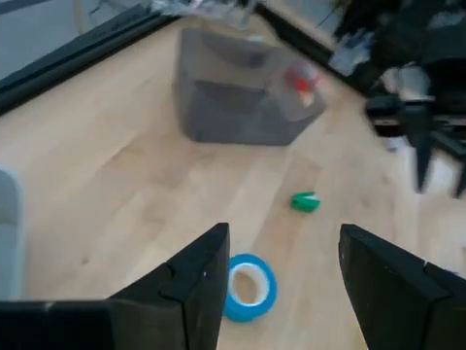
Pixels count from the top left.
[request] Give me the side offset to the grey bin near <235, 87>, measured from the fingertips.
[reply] Left: 4 cm.
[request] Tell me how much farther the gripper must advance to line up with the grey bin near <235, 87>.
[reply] 43 cm.
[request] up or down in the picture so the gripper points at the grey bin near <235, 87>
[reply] Up.
